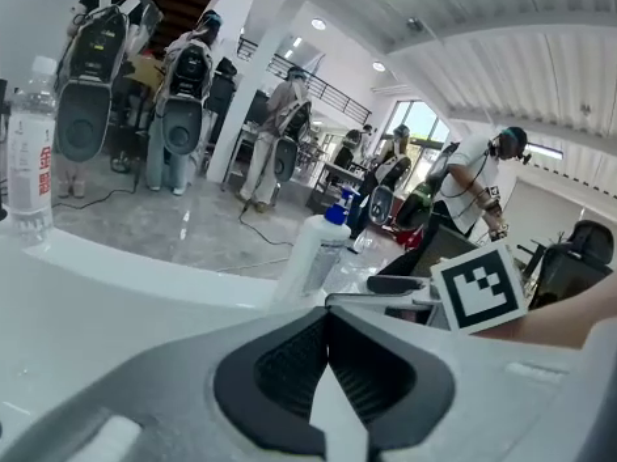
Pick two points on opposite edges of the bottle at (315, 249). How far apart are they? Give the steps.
True size ≈ 6.8 cm
Edges: (296, 241), (337, 260)
Size in pixels = √((337 - 296)² + (260 - 241)²) = 45 px
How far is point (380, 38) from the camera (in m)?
2.279
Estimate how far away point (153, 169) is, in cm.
130.5
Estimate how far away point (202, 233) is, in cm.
124.8
